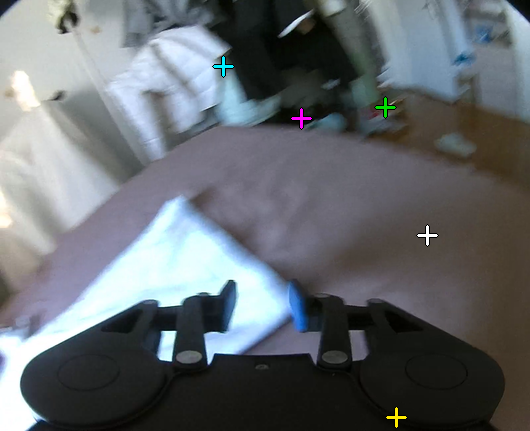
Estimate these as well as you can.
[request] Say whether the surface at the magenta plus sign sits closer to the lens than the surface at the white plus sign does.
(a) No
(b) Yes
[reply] a
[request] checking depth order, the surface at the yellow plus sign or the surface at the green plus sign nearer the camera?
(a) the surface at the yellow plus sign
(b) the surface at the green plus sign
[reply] a
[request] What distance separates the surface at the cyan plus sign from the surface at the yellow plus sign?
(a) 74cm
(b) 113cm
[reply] b
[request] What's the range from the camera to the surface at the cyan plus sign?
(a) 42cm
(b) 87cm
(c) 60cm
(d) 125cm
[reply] b
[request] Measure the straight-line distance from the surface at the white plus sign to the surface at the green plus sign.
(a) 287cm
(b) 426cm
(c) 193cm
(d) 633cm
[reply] c
